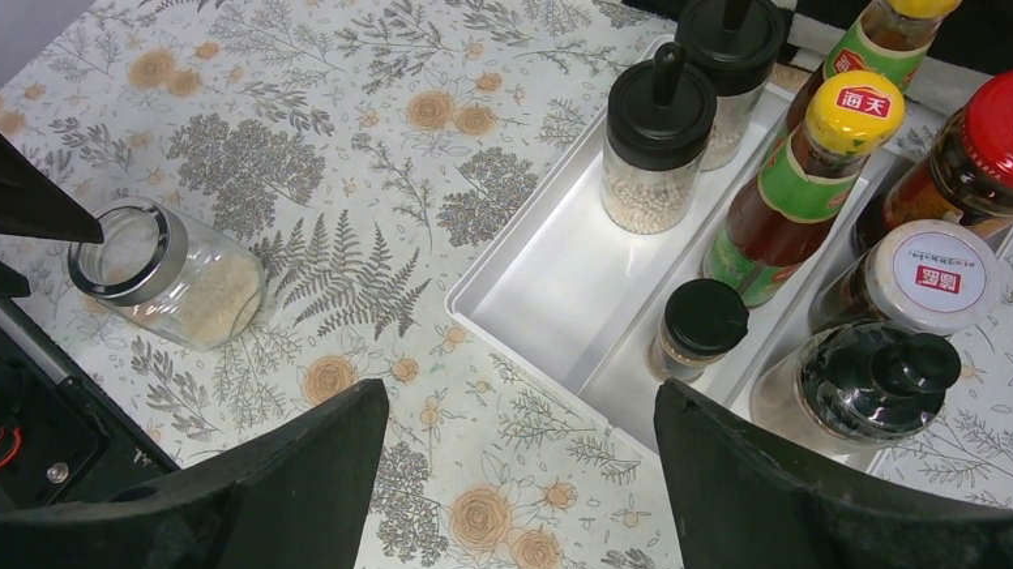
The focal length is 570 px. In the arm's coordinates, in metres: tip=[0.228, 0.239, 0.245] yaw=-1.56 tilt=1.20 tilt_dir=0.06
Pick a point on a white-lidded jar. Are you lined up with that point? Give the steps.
White-lidded jar: pixel (924, 281)
Spot straight below the gripper: (565, 460)
Error right in the image ≈ 0.191 m
Error up in the image ≈ 0.079 m
Image right, in the arm's axes = (cos(yaw), sin(yaw)) = (cos(-1.56), sin(-1.56)) = (0.011, -1.000)
Image up, in the arm's axes = (-sin(yaw), cos(yaw)) = (1.000, 0.011)
Move = error right × image right + error up × image up = 0.191 × (0.011, -1.000) + 0.079 × (1.000, 0.011) = (0.081, -0.190) m
New position = tip + move = (0.228, 0.239) + (0.081, -0.190) = (0.309, 0.049) m
Distance to move = √(0.081² + (-0.190)²) = 0.207 m
Lined up (within 0.02 m)? 0.207 ≥ 0.02, so no
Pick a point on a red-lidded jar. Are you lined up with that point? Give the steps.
Red-lidded jar: pixel (990, 176)
Spot straight below the gripper: (565, 460)
Error right in the image ≈ 0.213 m
Error up in the image ≈ 0.120 m
Image right, in the arm's axes = (cos(yaw), sin(yaw)) = (cos(-1.56), sin(-1.56)) = (0.011, -1.000)
Image up, in the arm's axes = (-sin(yaw), cos(yaw)) = (1.000, 0.011)
Move = error right × image right + error up × image up = 0.213 × (0.011, -1.000) + 0.120 × (1.000, 0.011) = (0.122, -0.212) m
New position = tip + move = (0.228, 0.239) + (0.122, -0.212) = (0.350, 0.027) m
Distance to move = √(0.122² + (-0.212)²) = 0.245 m
Lined up (within 0.02 m)? 0.245 ≥ 0.02, so no
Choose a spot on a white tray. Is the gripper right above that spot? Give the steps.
White tray: pixel (563, 290)
Spot straight below the gripper: (565, 460)
Error right in the image ≈ 0.002 m
Error up in the image ≈ 0.119 m
Image right, in the arm's axes = (cos(yaw), sin(yaw)) = (cos(-1.56), sin(-1.56)) = (0.011, -1.000)
Image up, in the arm's axes = (-sin(yaw), cos(yaw)) = (1.000, 0.011)
Move = error right × image right + error up × image up = 0.002 × (0.011, -1.000) + 0.119 × (1.000, 0.011) = (0.119, -0.001) m
New position = tip + move = (0.228, 0.239) + (0.119, -0.001) = (0.347, 0.238) m
Distance to move = √(0.119² + (-0.001)²) = 0.119 m
Lined up (within 0.02 m)? 0.119 ≥ 0.02, so no
